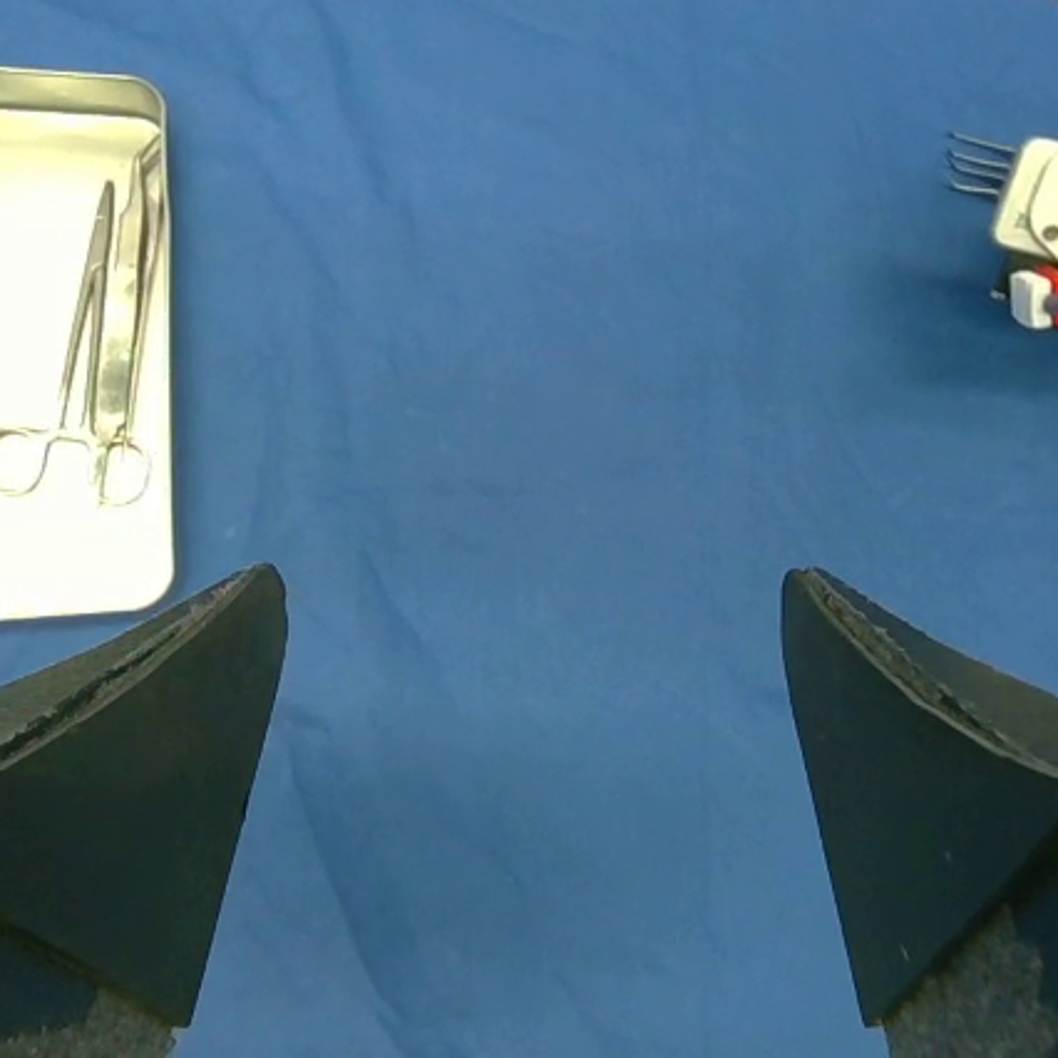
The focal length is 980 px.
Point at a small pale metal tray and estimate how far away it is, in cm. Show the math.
Location: (13, 152)
Edge pixels: (29, 73), (29, 617)
Size in pixels = 617 − 73 = 544 px
Actual size ≈ 21.0 cm
Depth = focal length × actual size / size in pixels = 980 × 21.0 / 544 = 37.8 cm
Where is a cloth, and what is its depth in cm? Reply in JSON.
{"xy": [582, 274], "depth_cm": 43.4}
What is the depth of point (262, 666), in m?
0.14
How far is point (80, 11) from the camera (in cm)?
39.5
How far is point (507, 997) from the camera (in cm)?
36.7
